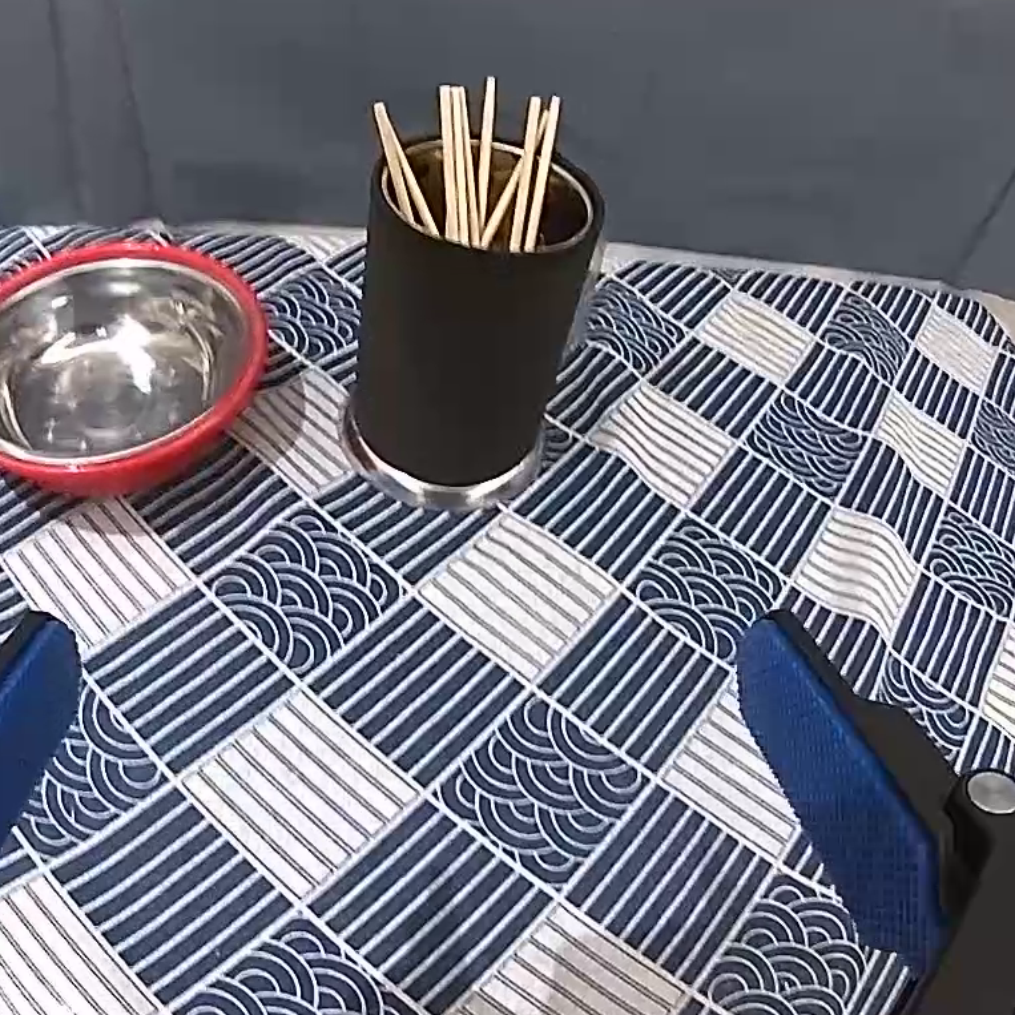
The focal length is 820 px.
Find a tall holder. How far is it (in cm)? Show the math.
Pixel: (474, 334)
Opposite edges: (361, 317), (567, 340)
Size in pixels = √((567 - 361)² + (340 - 317)²) = 207 px
True size ≈ 9.9 cm
Distance from the camera = focal length · true size / size in pixels = 820 · 9.9 / 207 = 39.2 cm
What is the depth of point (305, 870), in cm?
29.6
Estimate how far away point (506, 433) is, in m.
0.416
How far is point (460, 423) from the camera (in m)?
0.402
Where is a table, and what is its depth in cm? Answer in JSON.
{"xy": [540, 853], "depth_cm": 30.8}
